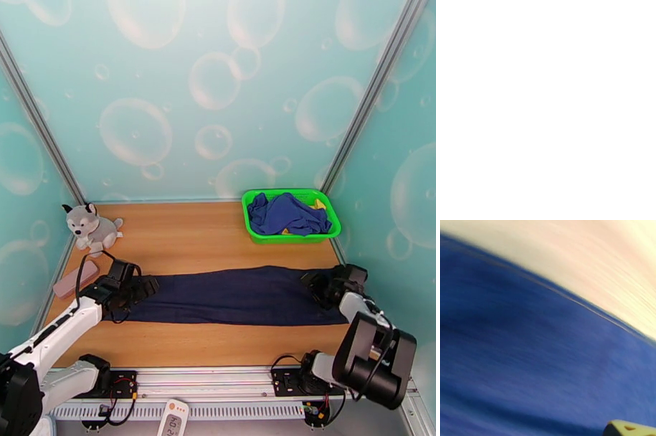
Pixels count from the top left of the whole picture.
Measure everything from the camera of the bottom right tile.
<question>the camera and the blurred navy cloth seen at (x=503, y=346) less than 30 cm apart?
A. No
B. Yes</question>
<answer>B. Yes</answer>
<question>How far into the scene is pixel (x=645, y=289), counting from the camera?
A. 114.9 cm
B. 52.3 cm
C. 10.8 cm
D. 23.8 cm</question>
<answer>D. 23.8 cm</answer>
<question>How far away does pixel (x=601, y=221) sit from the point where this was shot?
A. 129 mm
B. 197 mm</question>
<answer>B. 197 mm</answer>
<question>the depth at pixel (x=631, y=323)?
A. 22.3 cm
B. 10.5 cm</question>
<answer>A. 22.3 cm</answer>
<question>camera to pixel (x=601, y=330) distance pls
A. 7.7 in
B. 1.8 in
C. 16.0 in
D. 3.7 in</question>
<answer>A. 7.7 in</answer>
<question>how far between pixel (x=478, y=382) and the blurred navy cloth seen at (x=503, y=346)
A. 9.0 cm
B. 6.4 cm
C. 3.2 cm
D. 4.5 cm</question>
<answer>C. 3.2 cm</answer>
